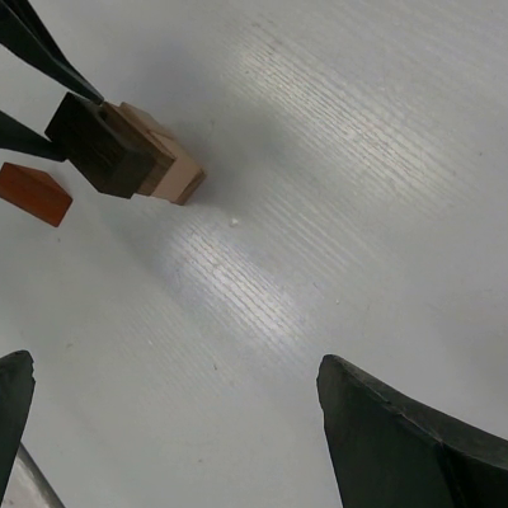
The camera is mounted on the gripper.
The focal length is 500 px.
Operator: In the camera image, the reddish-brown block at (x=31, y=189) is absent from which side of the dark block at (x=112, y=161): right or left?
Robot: Right.
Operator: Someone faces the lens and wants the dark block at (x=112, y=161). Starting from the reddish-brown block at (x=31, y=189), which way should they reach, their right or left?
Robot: Left.
